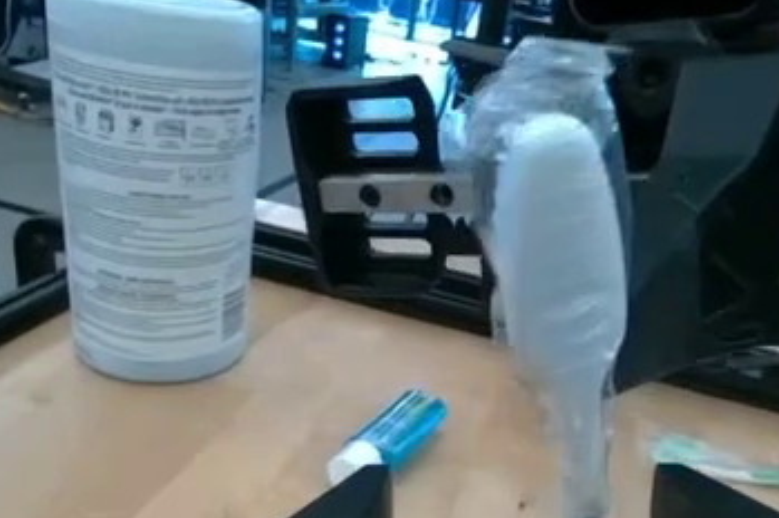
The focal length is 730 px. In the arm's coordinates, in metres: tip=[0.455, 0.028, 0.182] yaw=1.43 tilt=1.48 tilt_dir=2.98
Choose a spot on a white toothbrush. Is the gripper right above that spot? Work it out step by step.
White toothbrush: pixel (556, 246)
Going straight down, the gripper lands at: (519, 488)
Gap right in the image ≈ -0.003 m
Gap up in the image ≈ -0.006 m (measured parallel to the ground, though from here the point appears above the landing spot)
Image right, in the arm's axes = (cos(yaw), sin(yaw)) = (cos(1.43), sin(1.43)) = (0.140, 0.990)
Image up, in the arm's axes = (-sin(yaw), cos(yaw)) = (-0.990, 0.140)
Move = gap right * image right + gap up * image up = -0.003 * (0.140, 0.990) + (-0.006) * (-0.990, 0.140) = (0.006, -0.004) m
Target = tip + move = (0.455, 0.028) + (0.006, -0.004) = (0.461, 0.024) m
Distance to move = sqrt(0.006^2 + (-0.004)^2) = 0.007 m
Lined up (within 0.02 m)? 0.007 < 0.02, so yes
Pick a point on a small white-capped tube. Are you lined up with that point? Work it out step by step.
Small white-capped tube: pixel (391, 432)
Going straight down, the gripper lands at: (519, 488)
Gap right in the image ≈ -0.019 m
Gap up in the image ≈ 0.255 m
Image right, in the arm's axes = (cos(yaw), sin(yaw)) = (cos(1.43), sin(1.43)) = (0.140, 0.990)
Image up, in the arm's axes = (-sin(yaw), cos(yaw)) = (-0.990, 0.140)
Move = gap right * image right + gap up * image up = -0.019 * (0.140, 0.990) + 0.255 * (-0.990, 0.140) = (-0.255, 0.017) m
Target = tip + move = (0.455, 0.028) + (-0.255, 0.017) = (0.200, 0.045) m
Distance to move = sqrt((-0.255)^2 + 0.017^2) = 0.256 m
Lined up (within 0.02 m)? 0.256 >= 0.02, so no
